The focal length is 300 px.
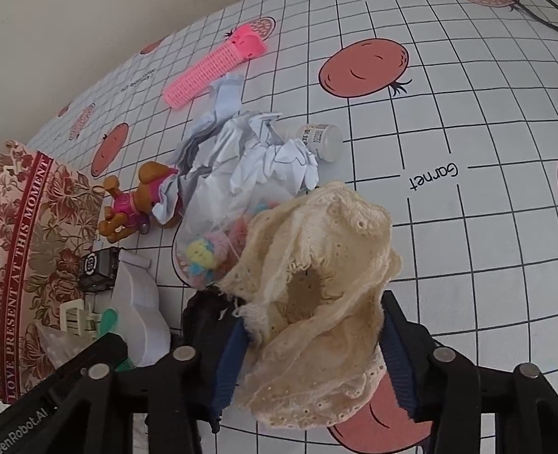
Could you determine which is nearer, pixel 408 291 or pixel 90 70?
pixel 408 291

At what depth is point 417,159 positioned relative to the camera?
15.5 centimetres

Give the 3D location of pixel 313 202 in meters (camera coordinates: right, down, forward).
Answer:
(0.012, -0.008, 0.100)

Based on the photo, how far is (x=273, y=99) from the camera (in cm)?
21.7

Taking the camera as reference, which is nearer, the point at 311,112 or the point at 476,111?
the point at 476,111

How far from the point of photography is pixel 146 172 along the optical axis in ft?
0.614

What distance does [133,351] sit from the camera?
0.147 metres

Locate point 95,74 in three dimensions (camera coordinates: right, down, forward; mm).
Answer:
(-404, -315, 493)

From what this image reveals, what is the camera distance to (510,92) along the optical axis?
0.139 m

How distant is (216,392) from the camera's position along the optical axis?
0.071 m

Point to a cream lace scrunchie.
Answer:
(319, 303)

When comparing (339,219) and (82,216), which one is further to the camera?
(82,216)

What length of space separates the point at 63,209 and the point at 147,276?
12.8 cm

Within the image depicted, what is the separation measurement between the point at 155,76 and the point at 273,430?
0.386 meters

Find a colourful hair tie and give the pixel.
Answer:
(208, 249)

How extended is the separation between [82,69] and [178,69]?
1.264 ft

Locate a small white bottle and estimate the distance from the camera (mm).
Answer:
[322,139], 162 mm

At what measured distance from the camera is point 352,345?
0.100 m

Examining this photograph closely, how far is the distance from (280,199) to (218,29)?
0.295m

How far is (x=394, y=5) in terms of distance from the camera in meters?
0.205
